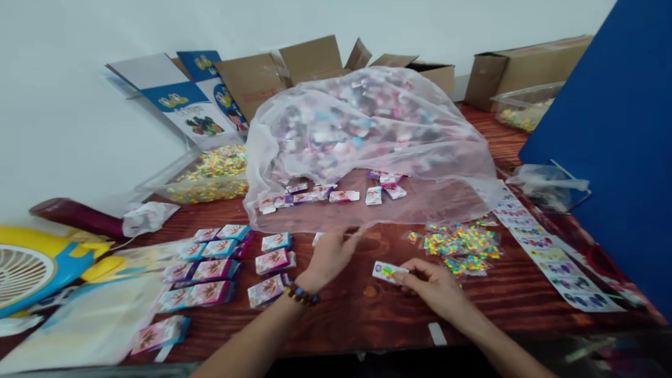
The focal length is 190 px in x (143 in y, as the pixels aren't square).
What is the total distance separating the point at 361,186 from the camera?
57.3 cm

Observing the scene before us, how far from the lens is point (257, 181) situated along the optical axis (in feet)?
1.72

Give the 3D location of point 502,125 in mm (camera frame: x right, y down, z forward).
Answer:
(650, -330, 686)

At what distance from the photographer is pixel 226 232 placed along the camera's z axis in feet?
1.59

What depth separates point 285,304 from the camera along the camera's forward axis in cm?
25.3

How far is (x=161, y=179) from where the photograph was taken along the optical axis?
0.74m

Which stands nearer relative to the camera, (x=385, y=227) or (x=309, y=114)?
(x=385, y=227)

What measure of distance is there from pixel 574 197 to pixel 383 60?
96.7cm

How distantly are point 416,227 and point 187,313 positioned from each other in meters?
0.50

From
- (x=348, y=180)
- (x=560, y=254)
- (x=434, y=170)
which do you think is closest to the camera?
(x=560, y=254)

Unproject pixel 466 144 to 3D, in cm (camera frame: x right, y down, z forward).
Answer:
(35.8, -16.3, 49.0)

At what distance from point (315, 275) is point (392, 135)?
587mm

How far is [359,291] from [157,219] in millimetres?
632

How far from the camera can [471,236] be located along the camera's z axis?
1.189ft

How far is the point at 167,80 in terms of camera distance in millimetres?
750

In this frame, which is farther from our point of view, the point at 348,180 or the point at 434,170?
the point at 348,180

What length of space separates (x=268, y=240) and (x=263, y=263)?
0.07 m

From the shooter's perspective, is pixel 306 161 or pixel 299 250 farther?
pixel 306 161

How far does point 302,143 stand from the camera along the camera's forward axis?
0.69m

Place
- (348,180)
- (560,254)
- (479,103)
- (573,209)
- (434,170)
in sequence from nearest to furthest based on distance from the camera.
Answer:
(560,254) → (573,209) → (434,170) → (348,180) → (479,103)

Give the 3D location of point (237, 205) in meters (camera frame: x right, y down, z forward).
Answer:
(-0.301, 0.068, 0.636)

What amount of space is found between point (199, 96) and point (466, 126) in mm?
974

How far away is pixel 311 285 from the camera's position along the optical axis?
0.883 ft
